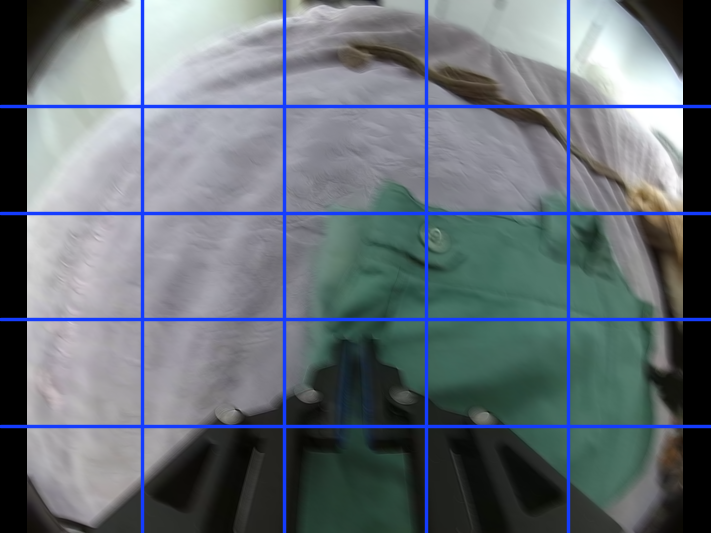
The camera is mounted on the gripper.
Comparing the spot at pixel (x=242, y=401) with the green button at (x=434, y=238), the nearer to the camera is the spot at pixel (x=242, y=401).
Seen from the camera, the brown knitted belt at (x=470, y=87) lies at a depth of 319 millimetres.
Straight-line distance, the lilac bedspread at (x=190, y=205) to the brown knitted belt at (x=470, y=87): 441 millimetres.
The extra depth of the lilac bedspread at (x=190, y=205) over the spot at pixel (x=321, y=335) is 34 millimetres.
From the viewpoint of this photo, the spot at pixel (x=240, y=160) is 183 millimetres away.
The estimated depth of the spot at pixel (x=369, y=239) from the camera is 135 millimetres.
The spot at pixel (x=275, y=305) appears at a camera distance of 139 millimetres.
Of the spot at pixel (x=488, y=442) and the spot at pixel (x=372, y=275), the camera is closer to the spot at pixel (x=488, y=442).
